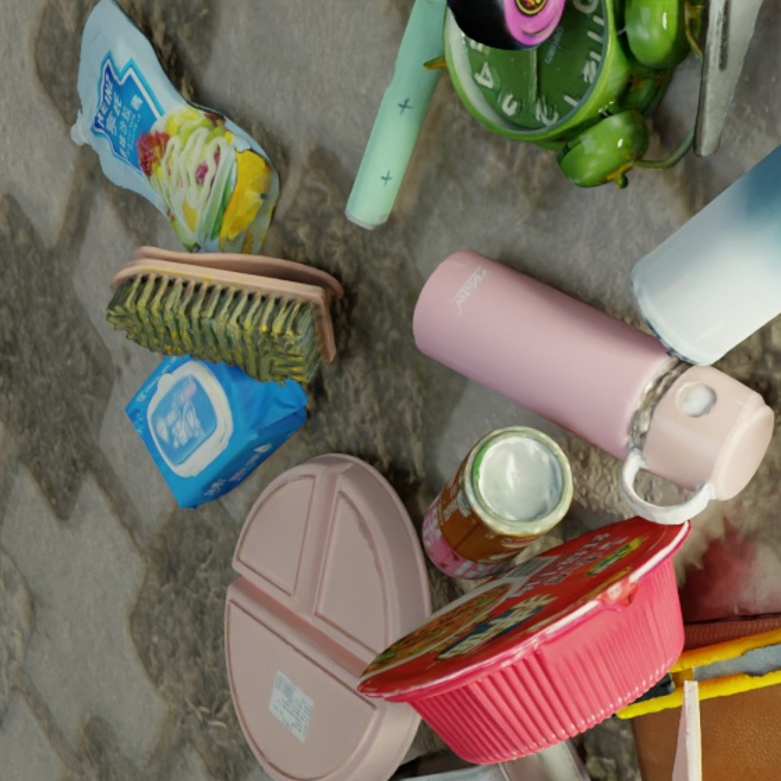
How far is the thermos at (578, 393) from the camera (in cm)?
67.6
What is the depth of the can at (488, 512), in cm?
70.4
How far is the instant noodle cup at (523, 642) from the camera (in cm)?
66.9
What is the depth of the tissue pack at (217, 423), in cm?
87.5
